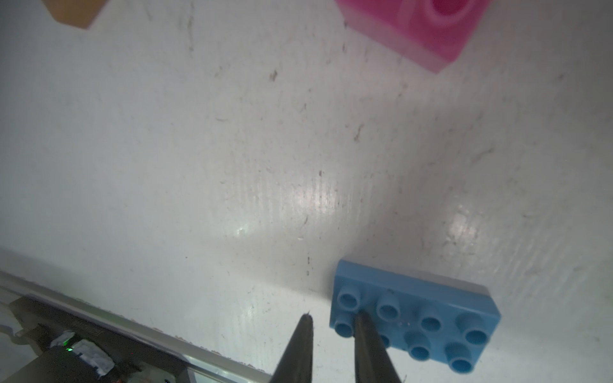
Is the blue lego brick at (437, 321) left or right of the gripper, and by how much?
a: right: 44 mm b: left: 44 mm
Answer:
a
